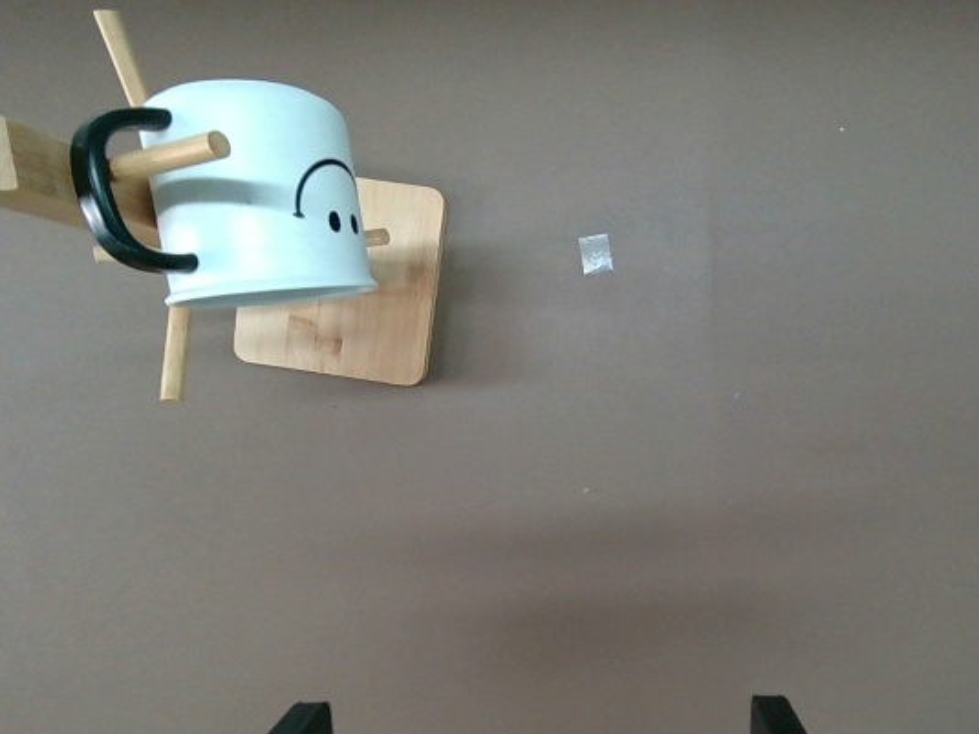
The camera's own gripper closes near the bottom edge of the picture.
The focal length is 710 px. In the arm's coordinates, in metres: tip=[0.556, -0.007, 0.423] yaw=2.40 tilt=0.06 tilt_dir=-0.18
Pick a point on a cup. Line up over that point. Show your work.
Cup: at (258, 224)
Going straight down, the gripper lands at: (607, 459)
Gap right in the picture ≈ -0.135 m
Gap up in the picture ≈ 0.143 m
Picture right, in the arm's axes = (cos(yaw), sin(yaw)) = (cos(2.40), sin(2.40)) = (-0.737, 0.675)
Picture up, in the arm's axes = (-sin(yaw), cos(yaw)) = (-0.675, -0.737)
Move = gap right × picture right + gap up × picture up = -0.135 × (-0.737, 0.675) + 0.143 × (-0.675, -0.737) = (0.003, -0.197) m
New position = tip + move = (0.556, -0.007) + (0.003, -0.197) = (0.559, -0.204) m
Length of the move = √(0.003² + (-0.197)²) = 0.197 m
Already lined up (within 0.02 m)? 0.197 ≥ 0.02, so no
